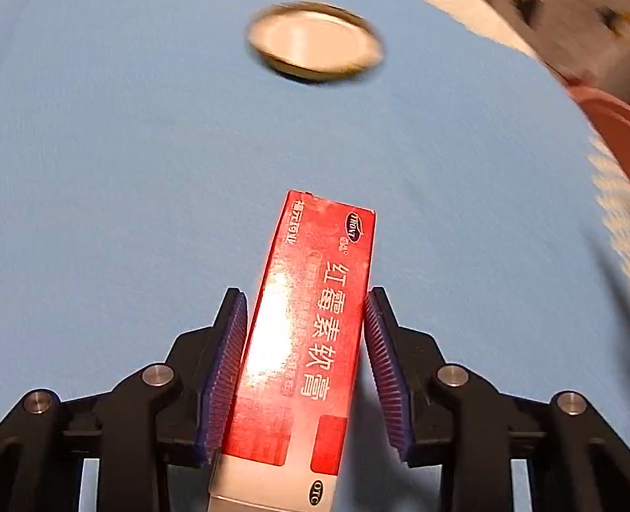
- nearest pick (the red carton at (299, 361), the spot at pixel (293, 26)): The red carton at (299, 361).
- nearest to cam (the table at (107, 161)|the spot at pixel (88, 63)): The table at (107, 161).
- Euclidean the table at (107, 161)–the red carton at (299, 361): 12.5 cm.
- the spot at pixel (23, 40) observed depth: 19.2 cm.
- farther of the spot at pixel (587, 46) and the spot at pixel (160, 220): The spot at pixel (587, 46).
- closest to lens, the spot at pixel (591, 102) or the spot at pixel (164, 334): The spot at pixel (164, 334).
